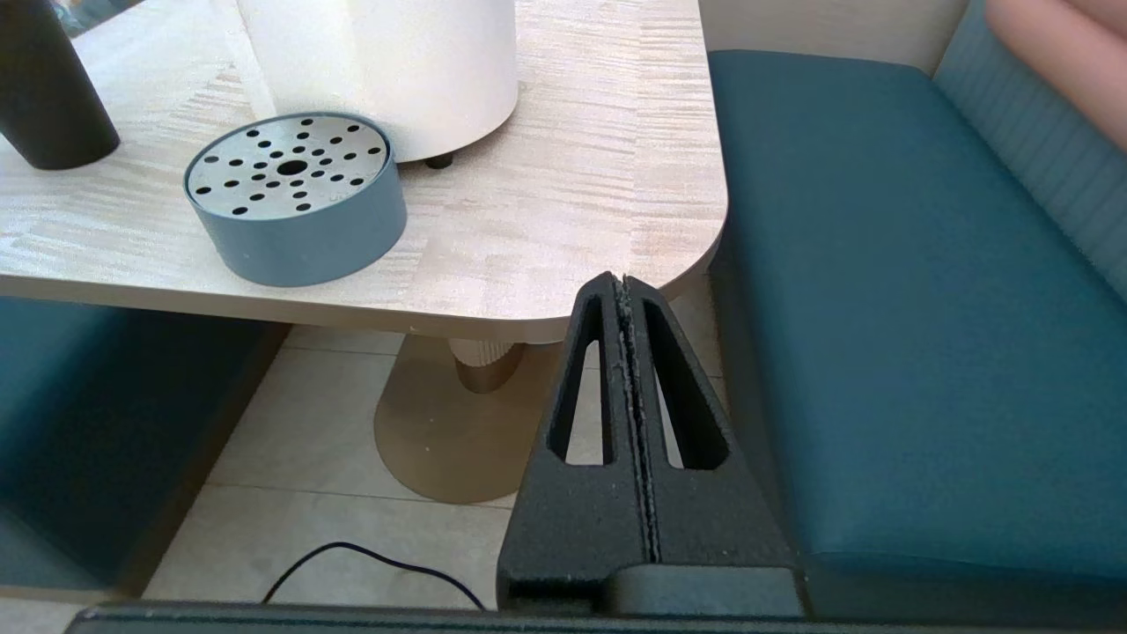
Is the round perforated drip tray at (291, 183) narrow enough to go between the gripper's fingers at their full opening of 250 mm? True or false? True
In this image, would the round perforated drip tray at (291, 183) be right or left of the black cup at (56, 126)? Right
